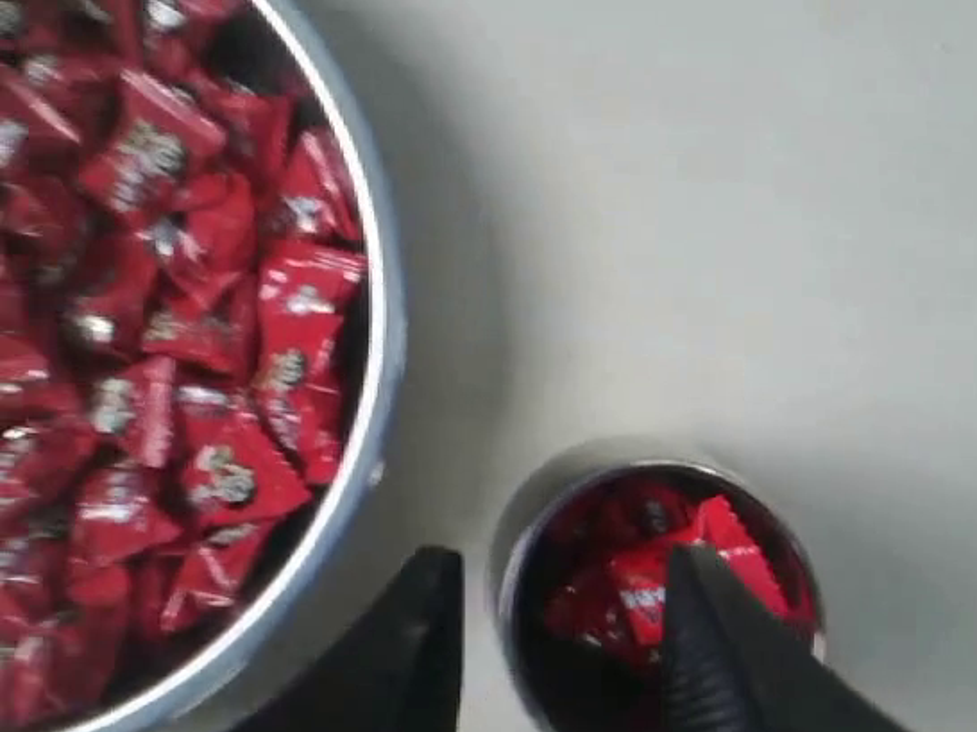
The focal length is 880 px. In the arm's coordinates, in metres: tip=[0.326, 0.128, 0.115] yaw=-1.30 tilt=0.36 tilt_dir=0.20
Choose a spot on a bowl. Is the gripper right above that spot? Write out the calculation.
Bowl: pixel (276, 34)
Spot straight below the gripper: (552, 527)
Offset right in the picture ≈ -0.069 m
Offset up in the picture ≈ 0.114 m
Picture right, in the arm's axes = (cos(yaw), sin(yaw)) = (cos(-1.30), sin(-1.30)) = (0.267, -0.964)
Picture up, in the arm's axes = (-sin(yaw), cos(yaw)) = (0.964, 0.267)
Move = offset right · picture right + offset up · picture up = -0.069 · (0.267, -0.964) + 0.114 · (0.964, 0.267) = (0.091, 0.097) m
Target = tip + move = (0.326, 0.128) + (0.091, 0.097) = (0.417, 0.225) m
Length of the move = √(0.091² + 0.097²) = 0.133 m
Lined up (within 0.02 m)? 0.133 ≥ 0.02, so no
